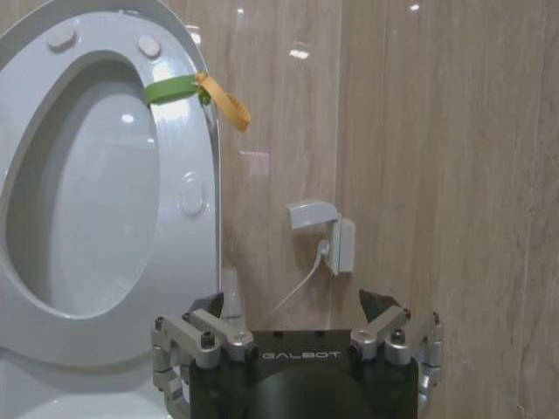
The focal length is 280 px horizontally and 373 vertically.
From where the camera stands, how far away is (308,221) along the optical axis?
657mm

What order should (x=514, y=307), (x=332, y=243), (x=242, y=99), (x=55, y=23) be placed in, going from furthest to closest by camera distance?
(x=242, y=99) > (x=332, y=243) > (x=55, y=23) > (x=514, y=307)

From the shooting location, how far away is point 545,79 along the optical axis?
25.0 centimetres

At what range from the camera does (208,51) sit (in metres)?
0.742

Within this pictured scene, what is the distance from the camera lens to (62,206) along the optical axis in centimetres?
43.3

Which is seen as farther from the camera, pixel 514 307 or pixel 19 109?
pixel 19 109

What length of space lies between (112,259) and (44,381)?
14.5 centimetres

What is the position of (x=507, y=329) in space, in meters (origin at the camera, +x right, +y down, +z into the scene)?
(0.221, 0.086, 0.277)

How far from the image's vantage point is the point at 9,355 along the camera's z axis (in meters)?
0.361

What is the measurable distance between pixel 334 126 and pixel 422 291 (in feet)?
1.583

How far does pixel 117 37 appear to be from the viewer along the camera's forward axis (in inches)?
17.61

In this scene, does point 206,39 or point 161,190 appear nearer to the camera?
point 161,190

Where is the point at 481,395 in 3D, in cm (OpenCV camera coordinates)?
(21.4, 14.8, 30.2)

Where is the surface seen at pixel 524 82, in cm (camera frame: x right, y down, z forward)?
(23.1, -9.5, 26.8)

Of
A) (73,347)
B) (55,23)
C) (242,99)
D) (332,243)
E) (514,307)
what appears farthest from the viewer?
(242,99)

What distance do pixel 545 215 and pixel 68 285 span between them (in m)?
0.580

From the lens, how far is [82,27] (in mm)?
443

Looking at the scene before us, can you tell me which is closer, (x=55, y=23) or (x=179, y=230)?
(x=179, y=230)

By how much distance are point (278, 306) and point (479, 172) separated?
56.3 centimetres

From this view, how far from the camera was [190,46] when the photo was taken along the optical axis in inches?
18.08

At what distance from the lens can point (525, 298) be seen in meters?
0.259

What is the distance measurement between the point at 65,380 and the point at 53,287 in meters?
0.100

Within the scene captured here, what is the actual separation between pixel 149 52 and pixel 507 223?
50.5cm
